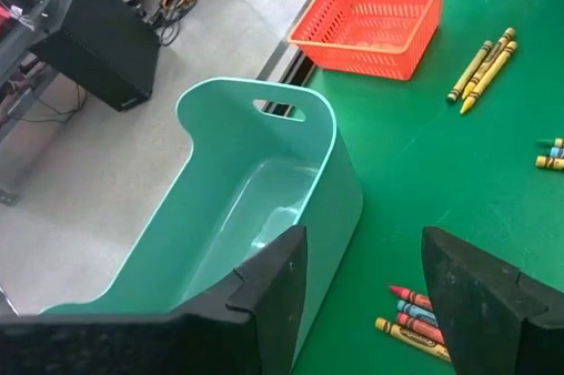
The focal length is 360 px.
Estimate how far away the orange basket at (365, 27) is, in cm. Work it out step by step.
Physical size ~ 15.3 cm
Edge pixels: (306, 10), (434, 29)
Apparent size = sqrt((434 - 306)**2 + (29 - 10)**2) = 129 px
Depth = focal length * physical size / apparent size = 360 * 15.3 / 129 = 42.7 cm
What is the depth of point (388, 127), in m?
0.376
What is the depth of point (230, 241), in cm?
38.3
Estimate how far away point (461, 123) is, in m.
0.344
